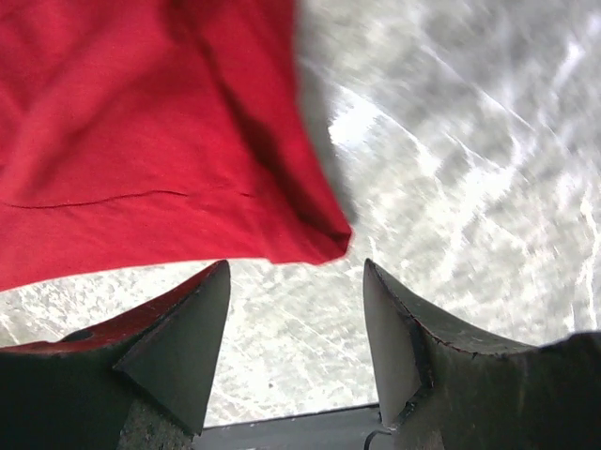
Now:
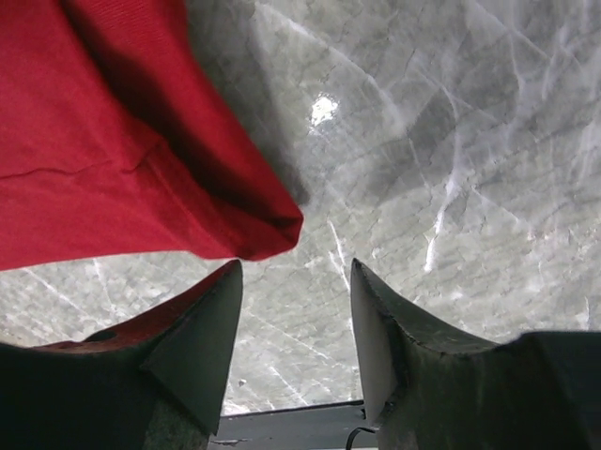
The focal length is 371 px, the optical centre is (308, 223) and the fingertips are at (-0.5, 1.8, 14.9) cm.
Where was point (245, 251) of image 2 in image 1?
[313, 258]
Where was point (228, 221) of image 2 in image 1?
[302, 232]
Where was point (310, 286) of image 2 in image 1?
[347, 291]
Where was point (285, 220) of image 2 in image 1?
[340, 235]
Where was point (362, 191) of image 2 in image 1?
[398, 214]
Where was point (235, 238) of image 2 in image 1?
[307, 244]
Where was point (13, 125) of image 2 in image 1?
[149, 159]
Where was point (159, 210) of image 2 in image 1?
[254, 222]
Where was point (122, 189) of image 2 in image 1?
[222, 208]
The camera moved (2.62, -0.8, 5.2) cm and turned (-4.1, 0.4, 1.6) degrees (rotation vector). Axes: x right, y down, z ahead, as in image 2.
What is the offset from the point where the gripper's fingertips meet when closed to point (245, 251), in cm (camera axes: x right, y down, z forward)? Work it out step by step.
Match in image 1: (313, 258)
Lens distortion: small
Without the rotation = (313, 258) rotated by (4.1, -0.4, -1.6) degrees = (311, 231)
Shift in x = 311 - 245 = 66 px
Pixels from centre = 311 - 308 = 3 px
Depth = (focal length · move right - pixels from centre · move ahead) / shift = (371 · 2.62 - 3 · 5.2) / 66 = (972.02 - 15.6) / 66 = 956.42 / 66 = 14.5 cm
Right of the camera = (x - centre x) · depth / focal length = (245 - 308) · 14.5 / 371 = -2.5 cm
Down from the camera = (y - centre y) · depth / focal length = (251 - 223) · 14.5 / 371 = 1.1 cm
Offset = (right, down, depth) - fingertips = (-2.5, 1.1, 14.5) - (-0.5, 1.8, 14.9) = (-2.0, -0.7, -0.4) cm
Between the fingers? yes
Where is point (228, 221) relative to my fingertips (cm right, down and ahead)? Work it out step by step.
Match in image 1: (302, 232)
Lens distortion: small
Without the rotation = (302, 232) rotated by (4.1, -0.4, -1.6) degrees = (299, 206)
Shift in x = 299 - 228 = 71 px
Pixels from centre = 299 - 308 = -9 px
Depth = (focal length · move right - pixels from centre · move ahead) / shift = (371 · 2.62 - (-9) · 5.2) / 71 = (972.02 - (-46.8)) / 71 = 1018.82 / 71 = 14.3 cm
Right of the camera = (x - centre x) · depth / focal length = (228 - 308) · 14.3 / 371 = -3.1 cm
Down from the camera = (y - centre y) · depth / focal length = (221 - 223) · 14.3 / 371 = -0.1 cm
Offset = (right, down, depth) - fingertips = (-3.1, -0.1, 14.3) - (-0.5, 1.8, 14.9) = (-2.6, -1.9, -0.6) cm
Between the fingers? maybe
